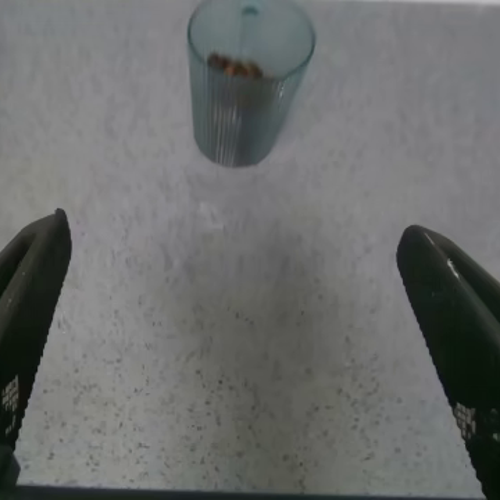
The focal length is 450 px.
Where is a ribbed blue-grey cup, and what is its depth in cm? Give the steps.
Pixel: (256, 32)
Edge pixels: (190, 83), (299, 83)
Apparent size = 299 - 190 = 109 px
Actual size ≈ 7.3 cm
Depth = focal length * actual size / apparent size = 450 * 7.3 / 109 = 30.1 cm
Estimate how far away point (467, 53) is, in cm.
43.9
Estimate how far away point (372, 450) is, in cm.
29.7
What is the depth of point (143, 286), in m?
0.336
